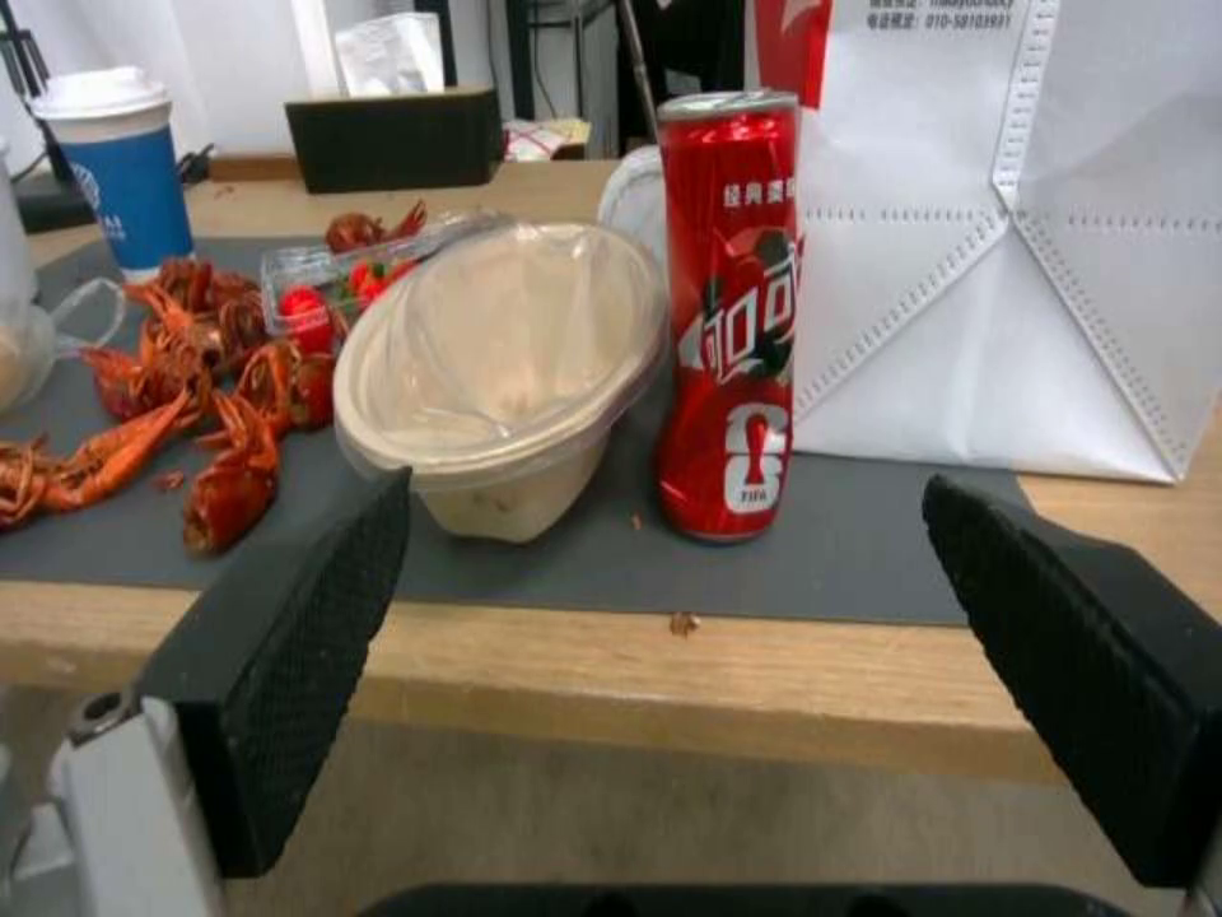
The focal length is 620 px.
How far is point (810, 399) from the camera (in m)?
0.31
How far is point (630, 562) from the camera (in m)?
0.28
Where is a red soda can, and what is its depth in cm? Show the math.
Position in the image: (733, 320)
Endpoints: (673, 316), (795, 316)
Size in the image = 795 − 673 = 122 px
True size ≈ 4.9 cm
Depth = focal length × true size / size in the image = 620 × 4.9 / 122 = 24.9 cm
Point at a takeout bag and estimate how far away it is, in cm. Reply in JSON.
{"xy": [1020, 254], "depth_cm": 27.4}
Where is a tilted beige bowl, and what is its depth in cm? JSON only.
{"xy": [503, 372], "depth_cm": 33.0}
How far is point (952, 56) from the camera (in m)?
0.25
